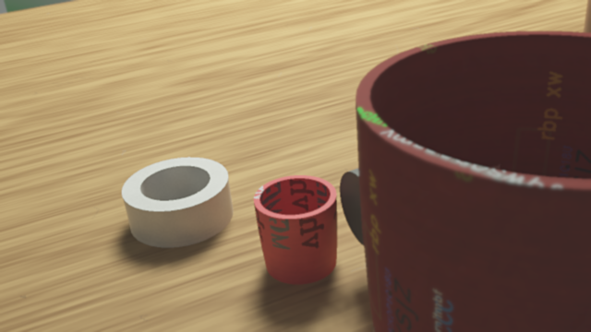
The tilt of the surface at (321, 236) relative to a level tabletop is 88 degrees.
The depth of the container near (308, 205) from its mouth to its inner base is 2.4cm.
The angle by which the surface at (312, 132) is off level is 0 degrees.
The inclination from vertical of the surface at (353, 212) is 0 degrees.
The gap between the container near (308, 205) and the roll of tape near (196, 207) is 2.9cm.
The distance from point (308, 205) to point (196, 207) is 4.9cm.
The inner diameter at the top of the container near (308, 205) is 2.8cm.
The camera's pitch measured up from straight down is 61 degrees.
